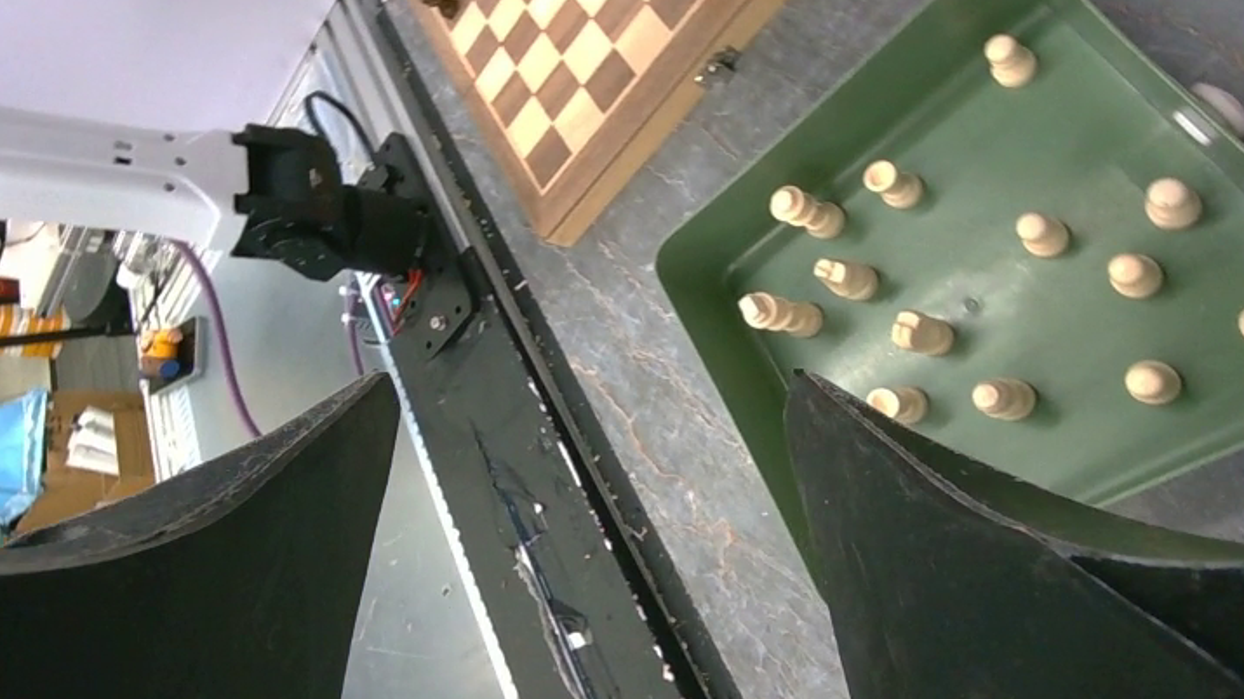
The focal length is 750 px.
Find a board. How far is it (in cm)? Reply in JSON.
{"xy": [588, 26], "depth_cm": 46.1}
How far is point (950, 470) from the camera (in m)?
0.093
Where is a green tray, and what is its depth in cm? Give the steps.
Position in the image: (1055, 148)
Endpoints: (818, 105), (1156, 482)
Apparent size = √((1156 - 818)² + (482 - 105)²) = 506 px
Physical size ≈ 19.1 cm
Distance from the camera = focal length · physical size / apparent size = 750 · 19.1 / 506 = 28.3 cm
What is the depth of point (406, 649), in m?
0.541
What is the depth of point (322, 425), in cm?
11.1
